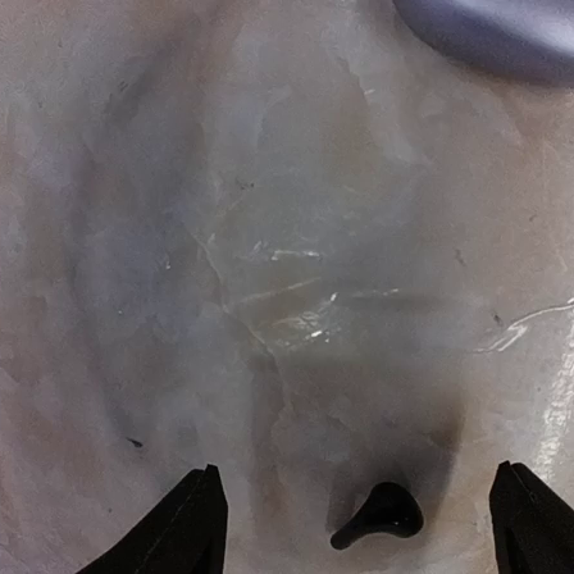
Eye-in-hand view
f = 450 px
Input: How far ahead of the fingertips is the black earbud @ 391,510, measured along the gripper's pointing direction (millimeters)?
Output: 12 millimeters from the fingertips.
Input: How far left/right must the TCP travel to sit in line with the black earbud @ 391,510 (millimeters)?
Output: Approximately 10 millimeters right.
